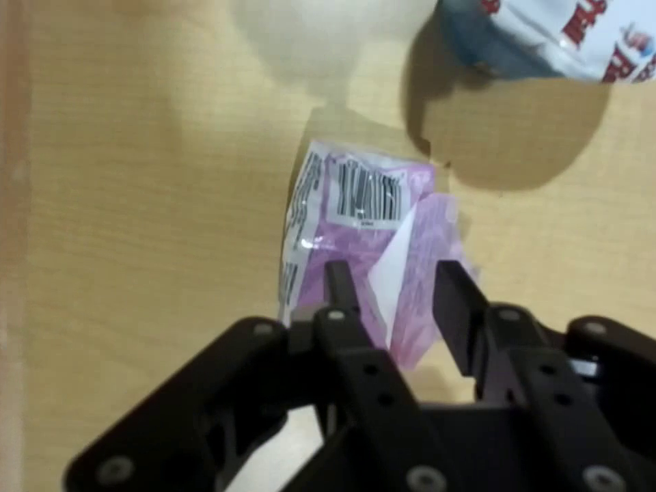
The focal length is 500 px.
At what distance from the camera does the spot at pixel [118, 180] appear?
246 millimeters

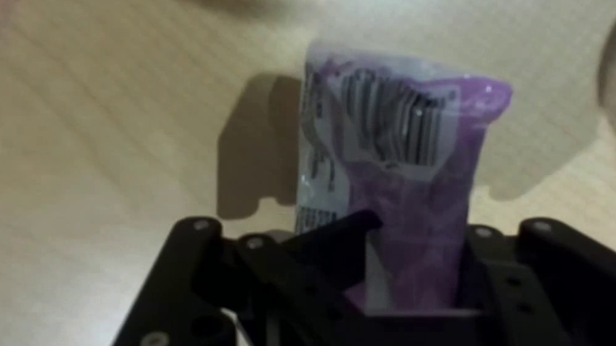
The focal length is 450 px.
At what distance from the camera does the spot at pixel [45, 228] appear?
159 millimeters

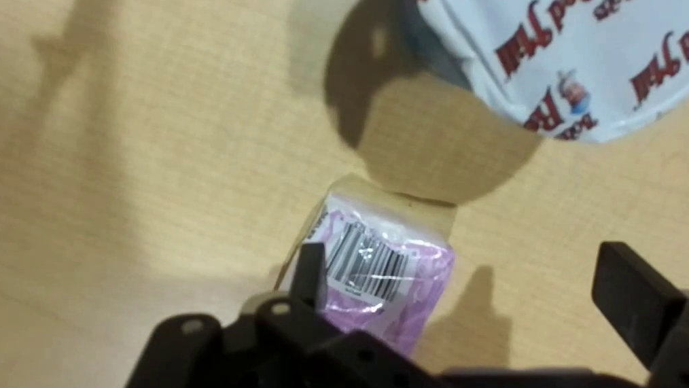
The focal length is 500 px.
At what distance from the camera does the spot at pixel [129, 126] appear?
202 millimeters

